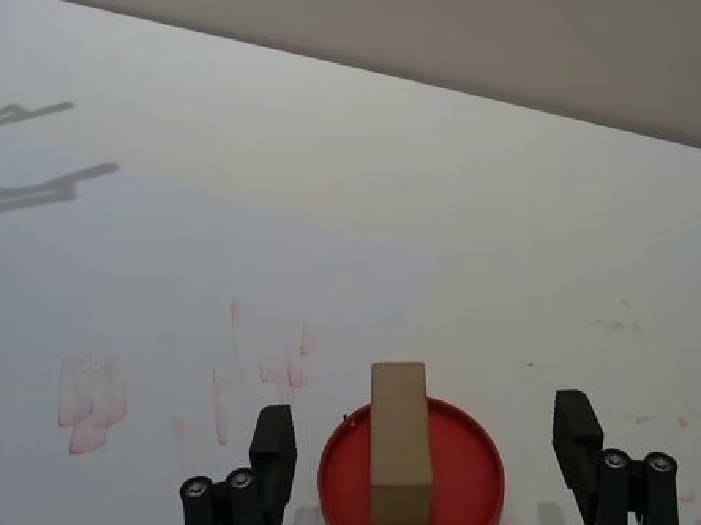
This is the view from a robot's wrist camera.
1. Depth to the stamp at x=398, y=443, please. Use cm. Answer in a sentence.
The stamp at x=398, y=443 has a depth from the camera of 18 centimeters.
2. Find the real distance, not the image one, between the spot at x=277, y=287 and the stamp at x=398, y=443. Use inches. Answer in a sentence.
The straight-line distance between the spot at x=277, y=287 and the stamp at x=398, y=443 is 5 inches.
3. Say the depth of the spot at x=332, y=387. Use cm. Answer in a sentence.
In this image, the depth of the spot at x=332, y=387 is roughly 26 centimeters.
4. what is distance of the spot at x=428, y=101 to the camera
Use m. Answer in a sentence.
From the lens, the spot at x=428, y=101 is about 0.43 meters away.
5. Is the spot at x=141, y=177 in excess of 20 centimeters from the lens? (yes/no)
yes
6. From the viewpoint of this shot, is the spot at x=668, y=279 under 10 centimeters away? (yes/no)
no
